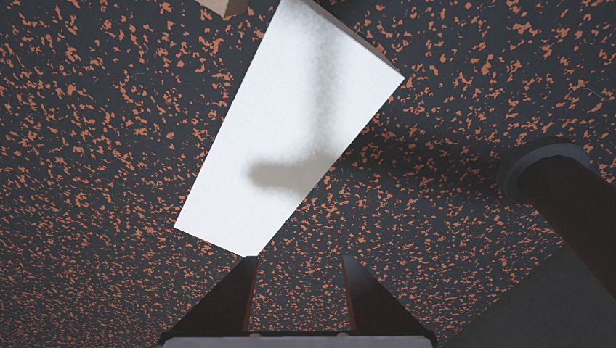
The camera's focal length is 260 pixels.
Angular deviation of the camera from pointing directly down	34°
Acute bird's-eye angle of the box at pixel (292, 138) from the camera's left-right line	58°
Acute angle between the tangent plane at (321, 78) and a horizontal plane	0°
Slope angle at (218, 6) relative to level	0°
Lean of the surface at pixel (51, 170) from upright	90°
